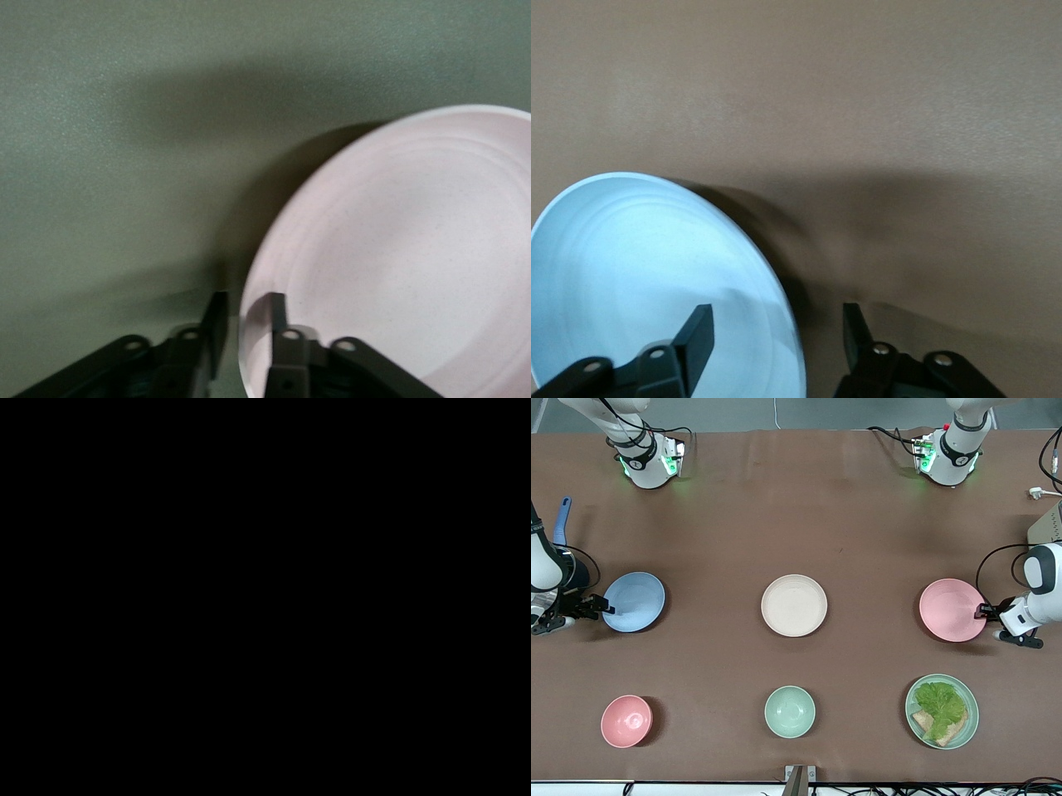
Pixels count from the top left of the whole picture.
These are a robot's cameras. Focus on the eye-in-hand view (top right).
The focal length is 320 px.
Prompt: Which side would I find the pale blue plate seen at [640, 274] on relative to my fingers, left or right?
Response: Left.

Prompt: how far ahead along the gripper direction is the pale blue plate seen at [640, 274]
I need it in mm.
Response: 45 mm.

